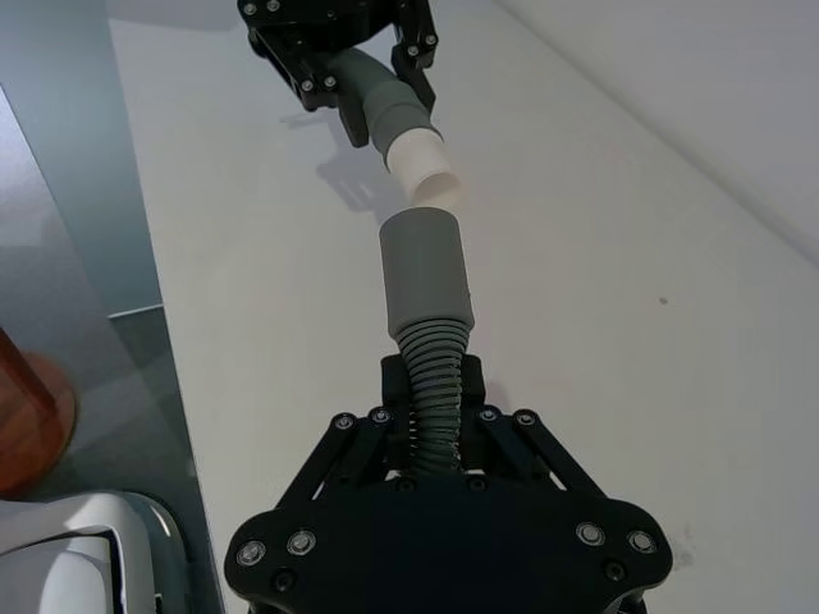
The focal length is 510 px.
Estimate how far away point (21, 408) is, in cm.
76.2
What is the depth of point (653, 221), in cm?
39.0
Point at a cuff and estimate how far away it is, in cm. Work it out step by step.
Position in the image: (428, 267)
Edge pixels: (384, 277), (463, 264)
Size in the image = sqrt((463 - 384)**2 + (277 - 264)**2) = 80 px
Real size ~ 2.7 cm
Depth = focal length * real size / size in the image = 510 * 2.7 / 80 = 17.2 cm
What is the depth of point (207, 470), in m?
0.24
